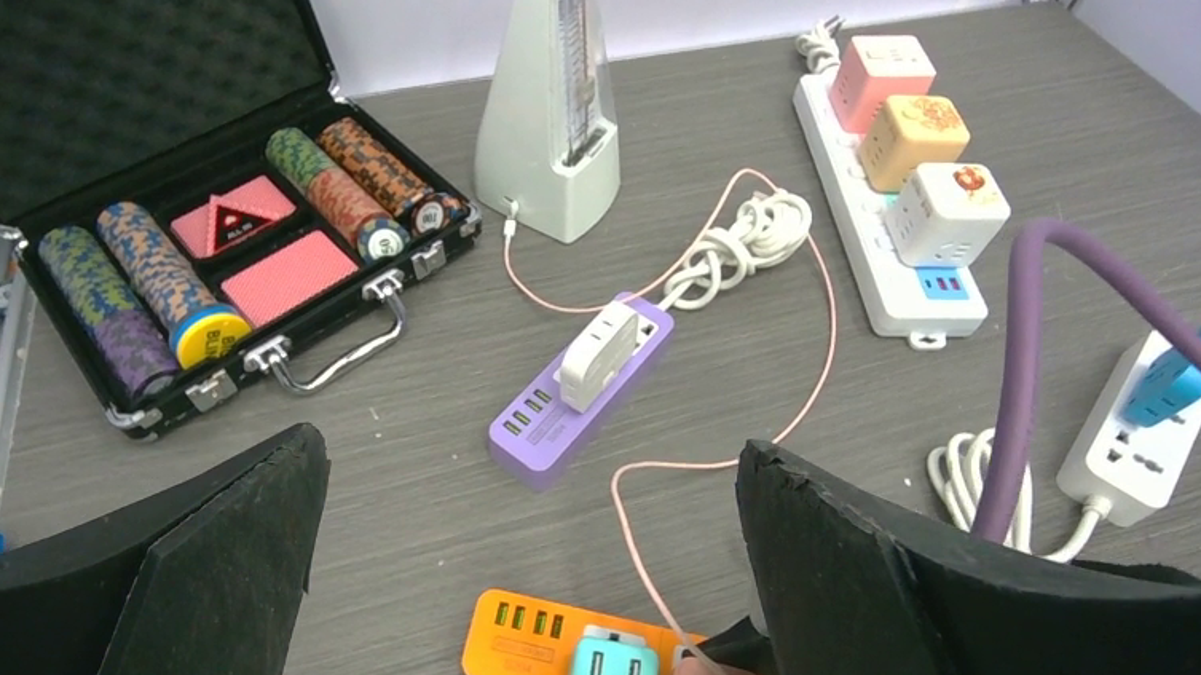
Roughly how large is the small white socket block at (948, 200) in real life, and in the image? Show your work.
True size ~ 7.5 cm
Endpoints: (948, 163), (948, 265)
Size in pixels = 265 - 163 = 102 px
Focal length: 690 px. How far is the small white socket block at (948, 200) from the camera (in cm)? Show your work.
Distance from the camera = focal length * true size / size in pixels = 690 * 7.5 / 102 = 50.7 cm
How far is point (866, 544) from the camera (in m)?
0.090
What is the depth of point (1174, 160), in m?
0.656
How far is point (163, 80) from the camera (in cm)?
54.7
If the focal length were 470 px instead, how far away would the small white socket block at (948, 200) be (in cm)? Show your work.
Distance from the camera = focal length * true size / size in pixels = 470 * 7.5 / 102 = 34.6 cm
